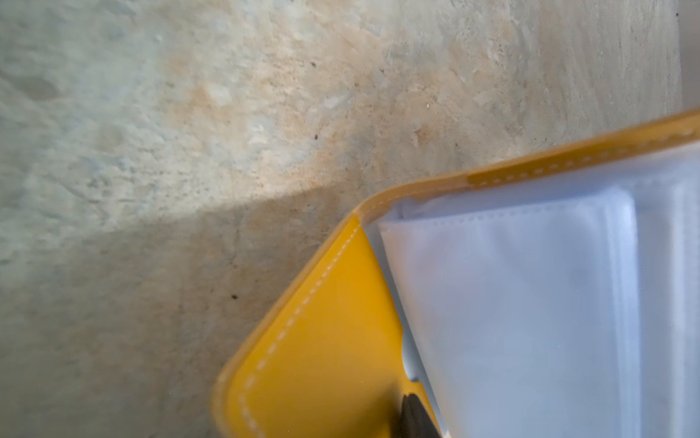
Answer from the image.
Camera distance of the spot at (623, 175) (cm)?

Looks like 5.5 centimetres.

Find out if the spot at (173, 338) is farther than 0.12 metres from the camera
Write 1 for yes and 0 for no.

0

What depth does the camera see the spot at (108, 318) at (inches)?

It's roughly 2.7 inches from the lens.

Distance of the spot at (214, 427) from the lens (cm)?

Around 7.8 centimetres.

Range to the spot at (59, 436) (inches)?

Somewhere near 2.5 inches.

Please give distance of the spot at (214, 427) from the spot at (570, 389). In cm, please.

About 9.4 centimetres apart.

